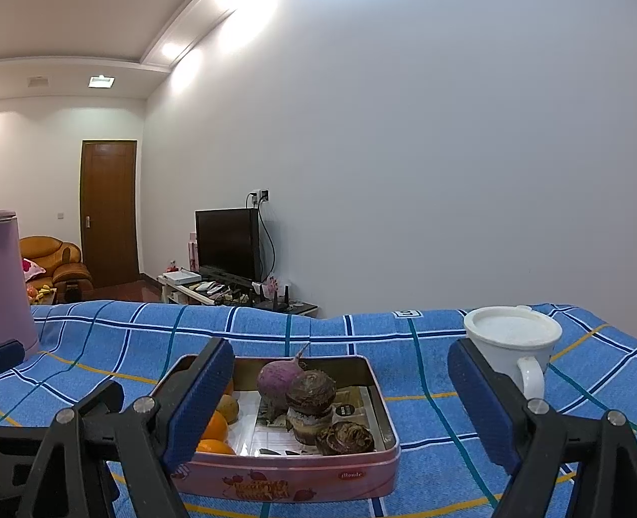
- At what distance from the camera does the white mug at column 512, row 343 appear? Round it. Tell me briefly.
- The depth is 20 centimeters.
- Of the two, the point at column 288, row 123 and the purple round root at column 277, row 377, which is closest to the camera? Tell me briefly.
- It's the purple round root at column 277, row 377.
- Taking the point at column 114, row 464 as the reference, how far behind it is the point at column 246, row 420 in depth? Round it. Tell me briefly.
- by 9 centimeters
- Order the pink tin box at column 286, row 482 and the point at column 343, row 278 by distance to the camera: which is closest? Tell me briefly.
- The pink tin box at column 286, row 482 is in front.
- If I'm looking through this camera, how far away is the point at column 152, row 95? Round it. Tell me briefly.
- Roughly 355 centimeters.
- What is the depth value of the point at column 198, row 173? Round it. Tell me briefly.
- It's about 253 centimeters away.
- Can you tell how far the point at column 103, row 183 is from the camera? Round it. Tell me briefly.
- Approximately 351 centimeters.
